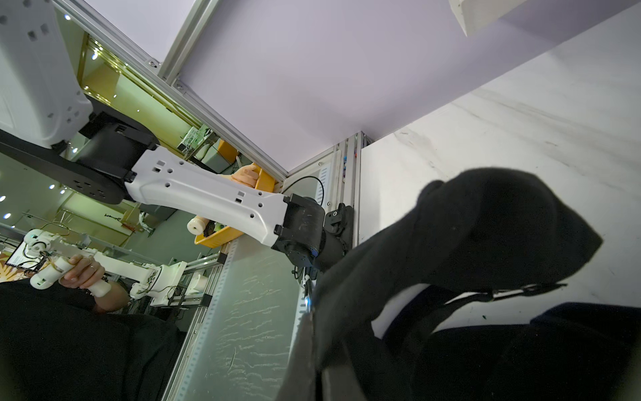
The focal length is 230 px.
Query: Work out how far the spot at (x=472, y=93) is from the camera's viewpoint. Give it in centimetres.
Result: 41.5 centimetres
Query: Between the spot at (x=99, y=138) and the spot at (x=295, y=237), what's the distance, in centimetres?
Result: 25.5 centimetres
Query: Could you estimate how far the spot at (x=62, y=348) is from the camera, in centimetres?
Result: 66.0 centimetres
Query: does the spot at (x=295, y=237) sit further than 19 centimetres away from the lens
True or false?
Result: true
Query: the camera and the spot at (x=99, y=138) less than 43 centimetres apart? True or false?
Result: true
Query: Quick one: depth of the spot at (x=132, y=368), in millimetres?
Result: 739 millimetres
